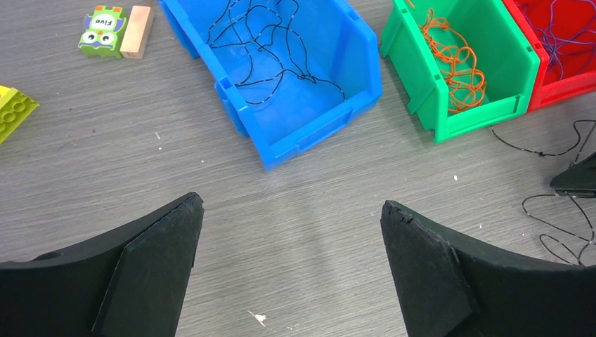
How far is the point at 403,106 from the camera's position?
1.287 feet

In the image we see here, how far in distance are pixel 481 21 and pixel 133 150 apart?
453mm

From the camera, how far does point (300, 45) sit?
16.05 inches

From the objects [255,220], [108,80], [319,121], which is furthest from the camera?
[108,80]

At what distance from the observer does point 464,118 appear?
342 millimetres

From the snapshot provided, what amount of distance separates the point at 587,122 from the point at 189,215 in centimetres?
50.5

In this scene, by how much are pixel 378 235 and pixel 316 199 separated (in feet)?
0.267

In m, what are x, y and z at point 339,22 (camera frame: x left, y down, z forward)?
(-0.043, -0.151, 0.310)

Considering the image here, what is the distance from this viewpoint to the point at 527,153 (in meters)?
0.377

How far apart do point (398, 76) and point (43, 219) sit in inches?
18.26

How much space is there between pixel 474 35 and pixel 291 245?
349mm

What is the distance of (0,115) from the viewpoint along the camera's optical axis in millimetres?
354

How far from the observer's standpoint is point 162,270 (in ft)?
0.342

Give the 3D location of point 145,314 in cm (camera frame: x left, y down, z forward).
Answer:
(4.7, 4.5, 9.3)

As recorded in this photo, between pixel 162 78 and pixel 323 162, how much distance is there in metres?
0.237

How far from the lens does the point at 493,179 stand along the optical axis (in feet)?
1.202

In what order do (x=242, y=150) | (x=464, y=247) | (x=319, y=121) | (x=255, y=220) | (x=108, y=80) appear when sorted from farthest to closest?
(x=108, y=80), (x=242, y=150), (x=255, y=220), (x=319, y=121), (x=464, y=247)

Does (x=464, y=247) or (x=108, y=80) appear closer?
(x=464, y=247)

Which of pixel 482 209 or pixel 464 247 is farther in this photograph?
pixel 482 209

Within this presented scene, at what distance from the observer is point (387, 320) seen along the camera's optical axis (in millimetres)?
319

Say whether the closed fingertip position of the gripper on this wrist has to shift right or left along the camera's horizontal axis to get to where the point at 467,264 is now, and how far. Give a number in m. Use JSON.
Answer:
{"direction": "right", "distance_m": 0.046}

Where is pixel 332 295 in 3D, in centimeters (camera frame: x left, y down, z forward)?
(-3.7, 13.5, 32.5)

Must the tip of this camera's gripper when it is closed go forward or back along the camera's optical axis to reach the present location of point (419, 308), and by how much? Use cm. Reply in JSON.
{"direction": "back", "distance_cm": 4.7}

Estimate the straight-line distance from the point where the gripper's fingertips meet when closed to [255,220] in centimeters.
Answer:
20.6

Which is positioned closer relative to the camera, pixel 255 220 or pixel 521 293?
pixel 521 293

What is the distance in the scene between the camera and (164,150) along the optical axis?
36.8 cm

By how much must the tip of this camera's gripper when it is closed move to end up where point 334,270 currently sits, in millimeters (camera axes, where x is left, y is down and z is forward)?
(-44, 93, 183)
